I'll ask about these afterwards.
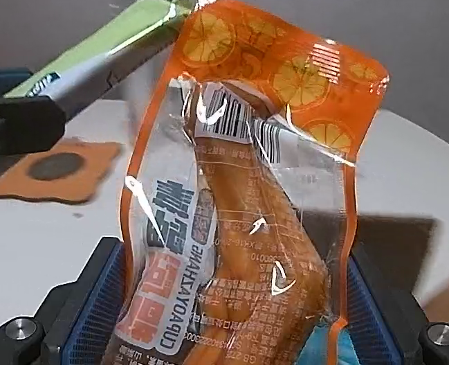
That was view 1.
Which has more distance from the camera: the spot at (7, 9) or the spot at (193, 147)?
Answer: Given the spot at (193, 147) and the spot at (7, 9), the farther one from the lens is the spot at (7, 9).
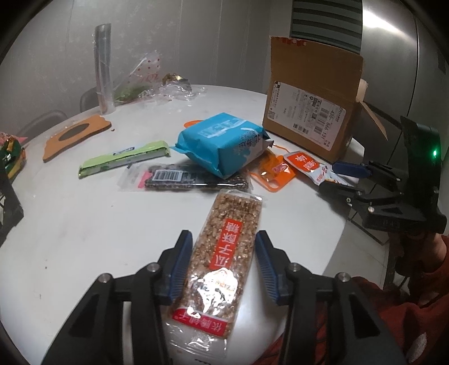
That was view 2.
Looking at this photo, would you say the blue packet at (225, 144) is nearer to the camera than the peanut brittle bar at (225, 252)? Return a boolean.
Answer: False
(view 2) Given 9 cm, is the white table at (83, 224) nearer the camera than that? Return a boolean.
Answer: False
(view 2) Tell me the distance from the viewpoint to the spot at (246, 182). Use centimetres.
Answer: The distance between the lens and the spot at (246, 182) is 17.8 cm.
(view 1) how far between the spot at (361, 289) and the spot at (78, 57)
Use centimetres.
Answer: The spot at (361, 289) and the spot at (78, 57) sit about 12.3 cm from each other.
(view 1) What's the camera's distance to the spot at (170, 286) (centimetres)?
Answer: The spot at (170, 286) has a depth from the camera of 10.7 cm.
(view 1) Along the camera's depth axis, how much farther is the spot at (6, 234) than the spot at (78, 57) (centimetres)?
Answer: The spot at (6, 234) is more remote from the camera than the spot at (78, 57) by 35.6 cm.
